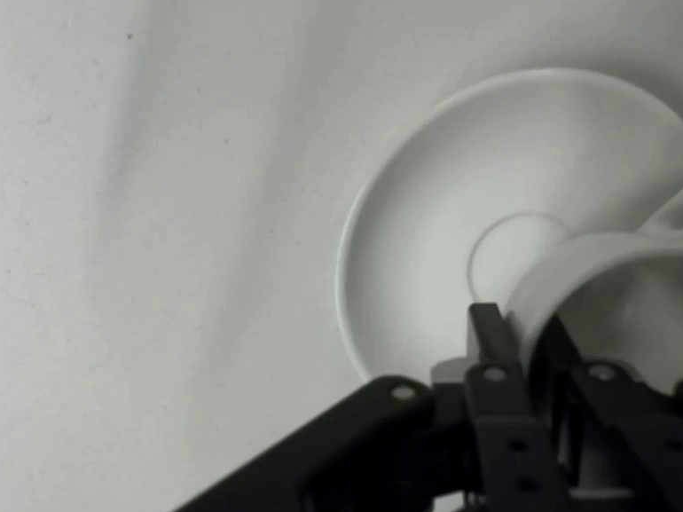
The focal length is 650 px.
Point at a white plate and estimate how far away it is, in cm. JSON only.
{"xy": [545, 160], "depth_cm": 19.2}
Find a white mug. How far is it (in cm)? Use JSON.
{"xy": [660, 311], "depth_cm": 19.6}
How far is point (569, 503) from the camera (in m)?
0.086
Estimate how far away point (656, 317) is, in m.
0.197
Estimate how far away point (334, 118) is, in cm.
18.7
